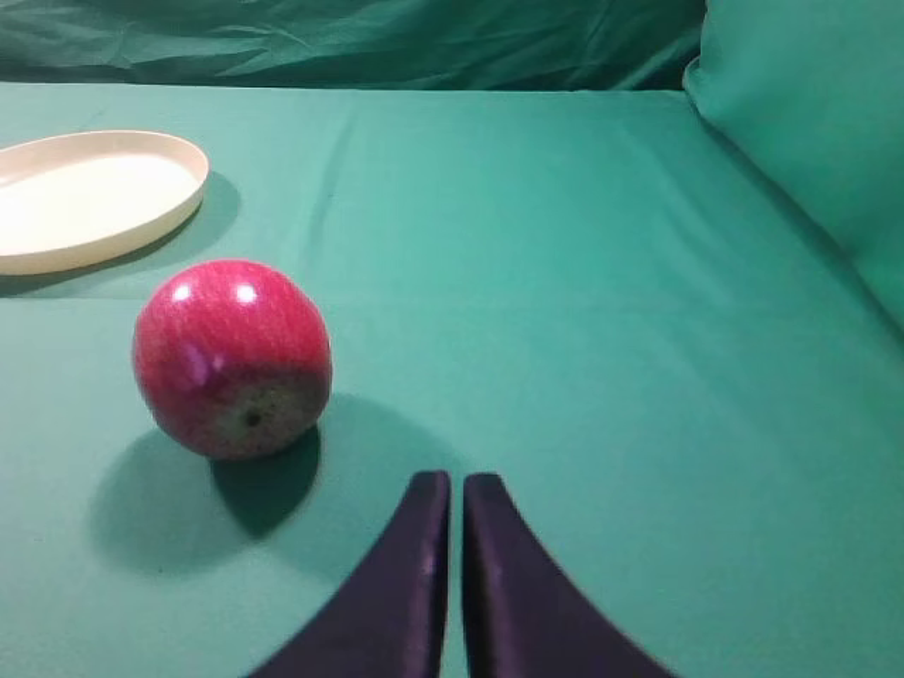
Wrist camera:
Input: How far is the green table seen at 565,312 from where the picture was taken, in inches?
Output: 15.4in
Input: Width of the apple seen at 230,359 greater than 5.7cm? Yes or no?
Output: Yes
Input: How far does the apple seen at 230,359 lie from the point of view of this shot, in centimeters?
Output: 26.0cm
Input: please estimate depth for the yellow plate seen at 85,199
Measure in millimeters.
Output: 499mm
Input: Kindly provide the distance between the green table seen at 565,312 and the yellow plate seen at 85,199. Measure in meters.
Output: 0.351m
